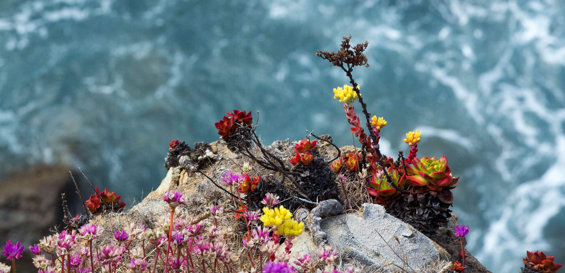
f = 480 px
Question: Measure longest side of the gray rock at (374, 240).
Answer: close to 0.253 m

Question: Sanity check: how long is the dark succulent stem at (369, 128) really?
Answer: It measures roughly 0.250 m.

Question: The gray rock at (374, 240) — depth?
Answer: Its depth is about 0.821 m.

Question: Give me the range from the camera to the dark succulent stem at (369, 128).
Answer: About 0.887 m from the camera.

